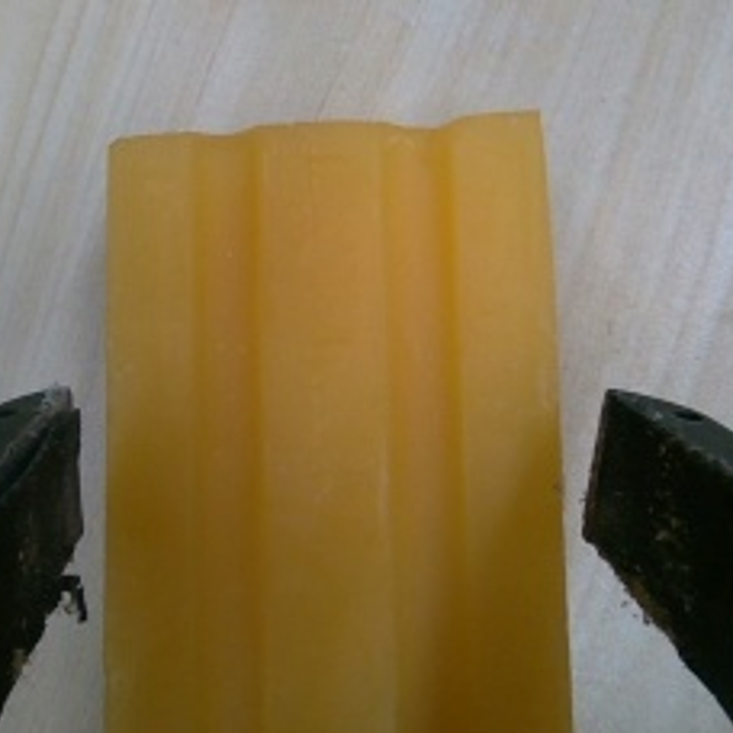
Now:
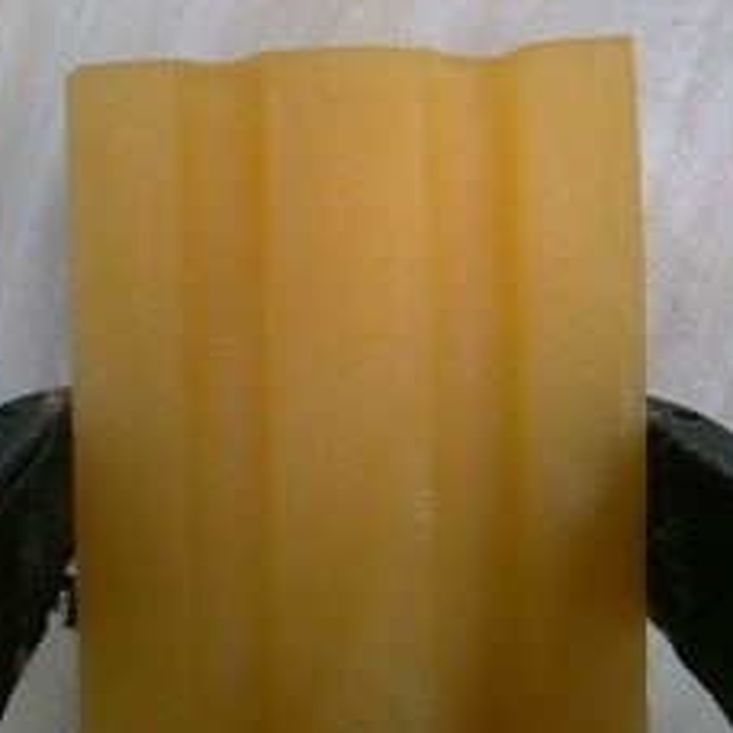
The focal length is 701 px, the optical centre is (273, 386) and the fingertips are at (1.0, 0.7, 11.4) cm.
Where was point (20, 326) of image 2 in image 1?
[64, 346]
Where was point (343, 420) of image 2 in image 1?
[321, 406]
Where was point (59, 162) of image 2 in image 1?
[100, 213]
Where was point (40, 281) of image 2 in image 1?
[81, 309]
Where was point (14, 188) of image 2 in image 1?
[63, 235]
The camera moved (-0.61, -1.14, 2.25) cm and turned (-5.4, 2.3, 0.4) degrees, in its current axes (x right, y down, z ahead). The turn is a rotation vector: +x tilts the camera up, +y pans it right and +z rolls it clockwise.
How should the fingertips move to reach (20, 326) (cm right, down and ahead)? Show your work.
Same point in image 1: (64, 346)
Lens distortion: small
With the camera's turn undone = (64, 346) rotated by (5.4, -2.3, -0.4) degrees = (30, 280)
Shift in y = 280 - 326 = -46 px
Pixels from centre = 280 - 386 = -106 px
Depth = (focal length · move down - pixels from centre · move ahead) / shift = (701 · (-1.14) - (-106) · 2.25) / (-46) = (-799.14 - (-238.5)) / (-46) = -560.64 / (-46) = 12.2 cm
Right of the camera = (x - centre x) · depth / focal length = (20 - 273) · 12.2 / 701 = -4.4 cm
Down from the camera = (y - centre y) · depth / focal length = (326 - 386) · 12.2 / 701 = -1.0 cm
From the fingertips = (right, down, depth) - fingertips = (-4.4, -1.0, 12.2) - (1.0, 0.7, 11.4) = (-5.4, -1.7, 0.8) cm
If I closed now, would that point be between the fingertips? no
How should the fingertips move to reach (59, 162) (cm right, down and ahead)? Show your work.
Same point in image 1: (100, 213)
Lens distortion: small
With the camera's turn undone = (100, 213) rotated by (5.4, -2.3, -0.4) degrees = (63, 140)
Shift in y = 140 - 162 = -22 px
Pixels from centre = 140 - 386 = -246 px
Depth = (focal length · move down - pixels from centre · move ahead) / shift = (701 · (-1.14) - (-246) · 2.25) / (-22) = (-799.14 - (-553.5)) / (-22) = -245.64 / (-22) = 11.2 cm
Right of the camera = (x - centre x) · depth / focal length = (59 - 273) · 11.2 / 701 = -3.4 cm
Down from the camera = (y - centre y) · depth / focal length = (162 - 386) · 11.2 / 701 = -3.6 cm
From the fingertips = (right, down, depth) - fingertips = (-3.4, -3.6, 11.2) - (1.0, 0.7, 11.4) = (-4.4, -4.3, -0.2) cm
If I closed now, would that point be between the fingertips? no
